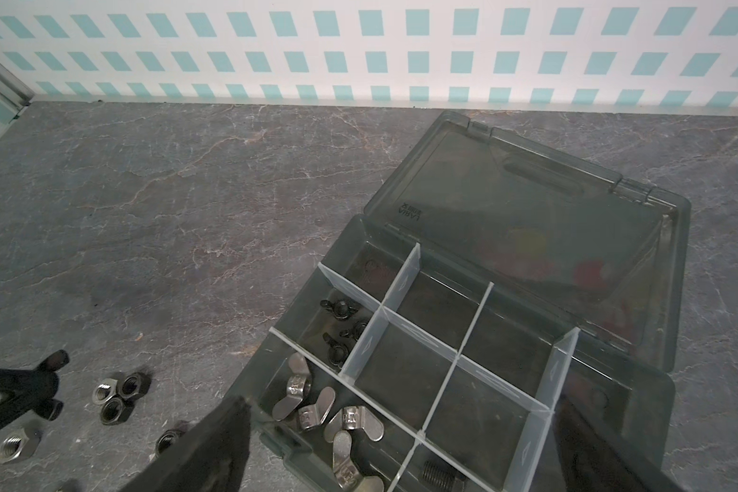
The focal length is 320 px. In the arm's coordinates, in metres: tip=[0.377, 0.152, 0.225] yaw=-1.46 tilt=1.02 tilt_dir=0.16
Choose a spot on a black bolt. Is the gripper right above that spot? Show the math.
Black bolt: at (441, 477)
Going straight down, the gripper lands at: (420, 440)
Offset right in the picture: about 0.016 m
Offset up in the picture: about -0.022 m
Picture right, in the arm's axes = (cos(yaw), sin(yaw)) = (cos(-1.46), sin(-1.46)) = (0.111, -0.994)
Picture up, in the arm's axes = (-sin(yaw), cos(yaw)) = (0.994, 0.111)
Move = offset right * picture right + offset up * picture up = 0.016 * (0.111, -0.994) + (-0.022) * (0.994, 0.111) = (-0.020, -0.018) m
Target = tip + move = (0.377, 0.152) + (-0.020, -0.018) = (0.357, 0.134) m
Distance to move = sqrt((-0.020)^2 + (-0.018)^2) = 0.027 m
Lined up (within 0.02 m)? 0.027 >= 0.02, so no
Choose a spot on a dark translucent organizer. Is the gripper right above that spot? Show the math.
Dark translucent organizer: at (294, 450)
Going straight down, the gripper lands at: (420, 440)
Offset right in the picture: about -0.096 m
Offset up in the picture: about -0.006 m
Picture right, in the arm's axes = (cos(yaw), sin(yaw)) = (cos(-1.46), sin(-1.46)) = (0.111, -0.994)
Picture up, in the arm's axes = (-sin(yaw), cos(yaw)) = (0.994, 0.111)
Move = offset right * picture right + offset up * picture up = -0.096 * (0.111, -0.994) + (-0.006) * (0.994, 0.111) = (-0.017, 0.095) m
Target = tip + move = (0.377, 0.152) + (-0.017, 0.095) = (0.360, 0.247) m
Distance to move = sqrt((-0.017)^2 + 0.095^2) = 0.097 m
Lined up (within 0.02 m)? 0.097 >= 0.02, so no
